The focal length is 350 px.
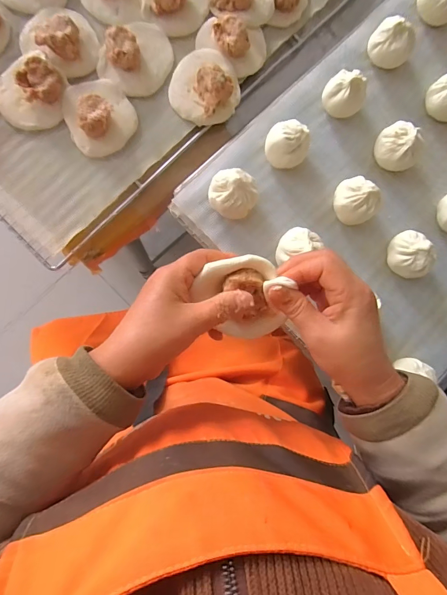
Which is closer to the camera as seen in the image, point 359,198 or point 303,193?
point 359,198

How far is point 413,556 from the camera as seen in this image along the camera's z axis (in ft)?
0.585

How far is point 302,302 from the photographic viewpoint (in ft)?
0.889

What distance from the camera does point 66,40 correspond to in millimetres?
404

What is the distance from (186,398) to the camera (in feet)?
1.357

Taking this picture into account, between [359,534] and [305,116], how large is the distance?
1.458 feet

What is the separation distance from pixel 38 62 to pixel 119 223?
7.66 inches

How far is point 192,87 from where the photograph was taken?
17.17 inches

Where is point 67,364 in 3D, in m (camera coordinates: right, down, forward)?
(-0.109, 0.047, 0.243)

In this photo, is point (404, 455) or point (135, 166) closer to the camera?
point (404, 455)

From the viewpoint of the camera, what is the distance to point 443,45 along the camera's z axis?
47.0 centimetres

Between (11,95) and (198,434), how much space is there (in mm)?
447

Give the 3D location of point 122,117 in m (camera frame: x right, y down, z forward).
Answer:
(-0.123, -0.221, 0.428)

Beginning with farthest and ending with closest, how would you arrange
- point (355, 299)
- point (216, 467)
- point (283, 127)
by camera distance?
point (283, 127) > point (355, 299) > point (216, 467)

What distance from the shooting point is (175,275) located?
0.263 m

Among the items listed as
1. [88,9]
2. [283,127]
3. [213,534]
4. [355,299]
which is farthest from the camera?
[88,9]

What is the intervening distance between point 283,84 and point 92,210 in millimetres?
314

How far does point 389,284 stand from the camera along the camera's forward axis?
442 mm

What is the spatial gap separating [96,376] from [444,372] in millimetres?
418

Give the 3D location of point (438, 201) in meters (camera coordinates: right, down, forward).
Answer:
(0.277, -0.124, 0.449)

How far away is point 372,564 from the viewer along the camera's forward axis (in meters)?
0.169

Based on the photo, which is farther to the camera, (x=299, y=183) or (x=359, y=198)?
(x=299, y=183)

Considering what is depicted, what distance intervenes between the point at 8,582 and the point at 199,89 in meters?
0.482
